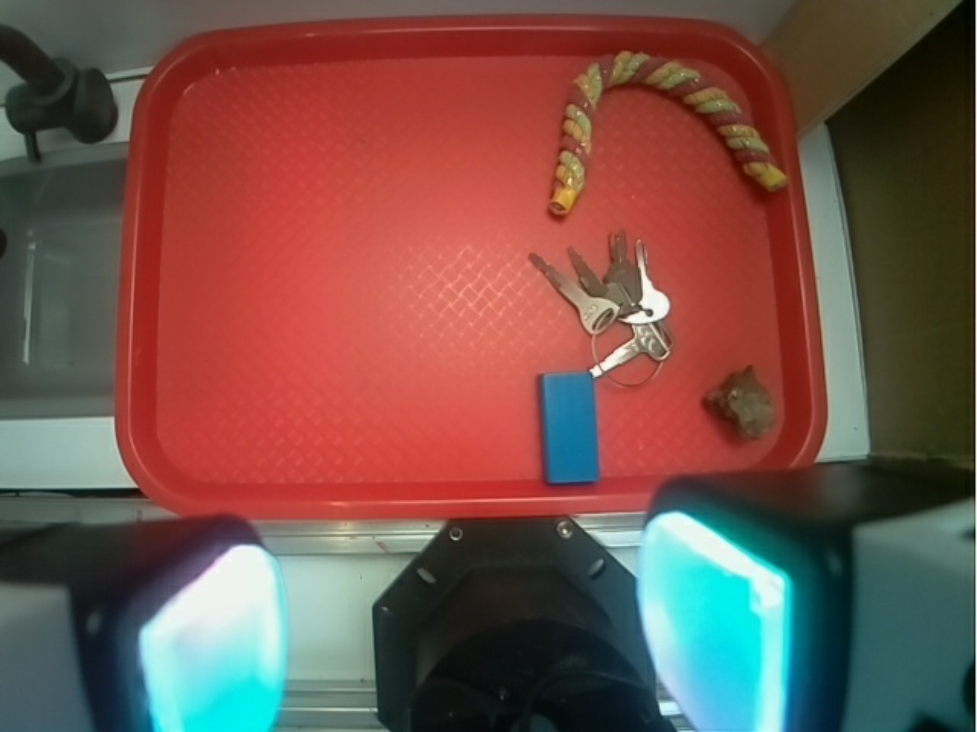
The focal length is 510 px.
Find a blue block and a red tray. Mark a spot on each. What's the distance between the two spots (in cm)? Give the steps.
Blue block: at (568, 429), depth ~ 27.6 cm
Red tray: at (306, 275), depth ~ 29.4 cm
Gap across the image ~ 17.4 cm
Depth gap = 29.4 - 27.6 = 1.8 cm
Straight-line distance = sqrt(gap across the image**2 + depth gap**2) = sqrt(17.4**2 + 1.8**2) = 17.5 cm
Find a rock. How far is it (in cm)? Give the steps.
Position in the image: (741, 400)
Edge pixels: (725, 380), (768, 432)
Apparent size = sqrt((768 - 725)**2 + (432 - 380)**2) = 67 px
Physical size ~ 3.5 cm
Depth = focal length * physical size / apparent size = 510 * 3.5 / 67 = 26.6 cm
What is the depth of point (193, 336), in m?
0.29
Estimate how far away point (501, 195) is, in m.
0.30
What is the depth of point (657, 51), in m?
0.30
